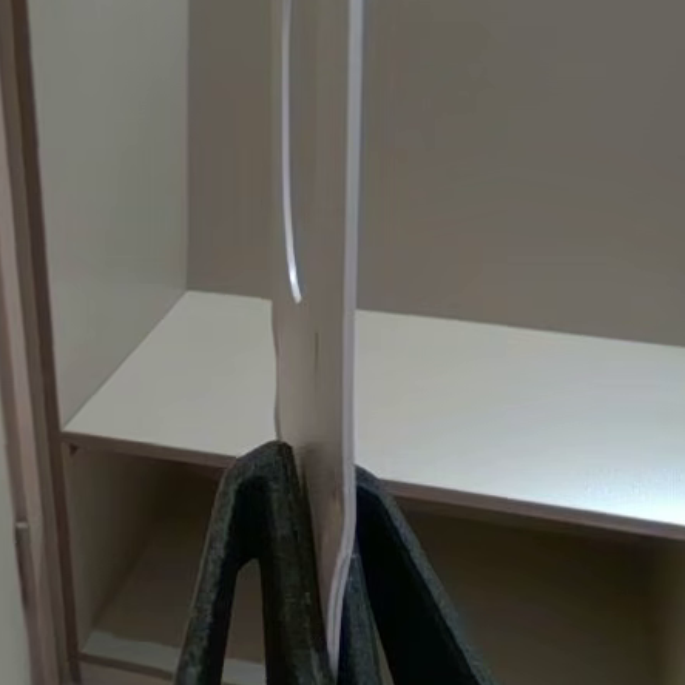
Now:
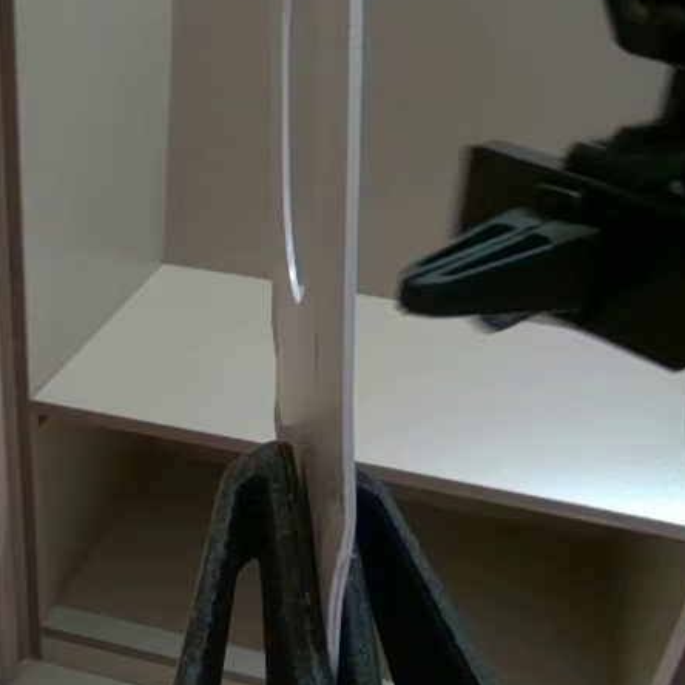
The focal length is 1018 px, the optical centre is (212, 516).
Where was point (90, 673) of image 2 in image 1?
out of view
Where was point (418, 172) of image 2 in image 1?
[436, 188]
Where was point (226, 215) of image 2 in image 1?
[242, 237]
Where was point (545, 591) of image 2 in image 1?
[582, 601]
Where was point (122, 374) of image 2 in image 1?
[150, 401]
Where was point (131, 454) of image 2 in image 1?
[163, 479]
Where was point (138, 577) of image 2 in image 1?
[173, 601]
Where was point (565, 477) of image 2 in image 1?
[594, 486]
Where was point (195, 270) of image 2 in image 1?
[219, 295]
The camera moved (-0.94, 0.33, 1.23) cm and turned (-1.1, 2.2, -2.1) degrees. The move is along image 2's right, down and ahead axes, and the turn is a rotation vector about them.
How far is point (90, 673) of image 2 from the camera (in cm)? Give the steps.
Same point in image 1: out of view, so can't triangulate
Depth by eye ≈ 138.4 cm
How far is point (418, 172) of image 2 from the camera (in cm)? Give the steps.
Same point in image 1: (436, 188)
Lens distortion: small
Corrected for the turn = (436, 188) rotated by (1.1, -2.2, 2.1) degrees = (409, 177)
Shift in x = 409 − 418 = -9 px, too small to triangulate
Depth by eye ≈ 140.2 cm
